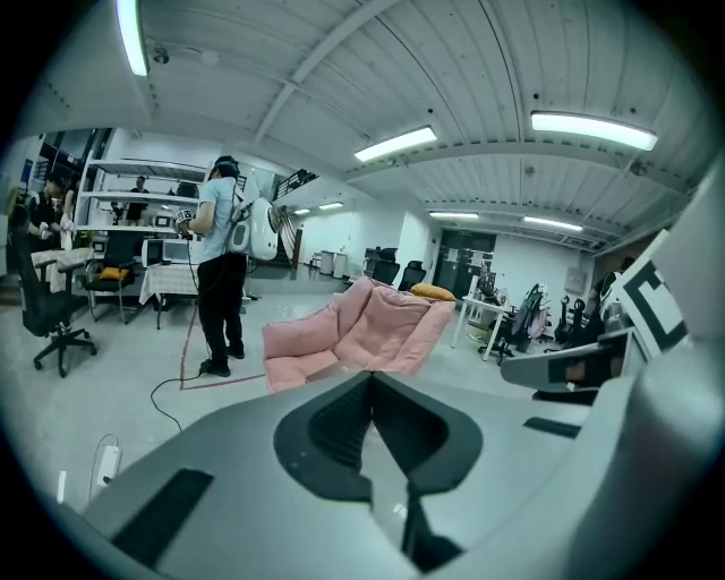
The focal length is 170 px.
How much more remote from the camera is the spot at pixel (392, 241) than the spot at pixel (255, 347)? 2.63 meters.
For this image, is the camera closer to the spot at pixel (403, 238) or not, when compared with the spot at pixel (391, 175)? No.
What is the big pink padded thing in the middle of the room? It is a cushioned lounge seat, like a soft floor sofa.
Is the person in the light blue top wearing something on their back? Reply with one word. Yes
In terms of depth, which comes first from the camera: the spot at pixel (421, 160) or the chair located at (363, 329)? The chair located at (363, 329).
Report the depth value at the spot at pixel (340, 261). 4.66 meters.
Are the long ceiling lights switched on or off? Switched on
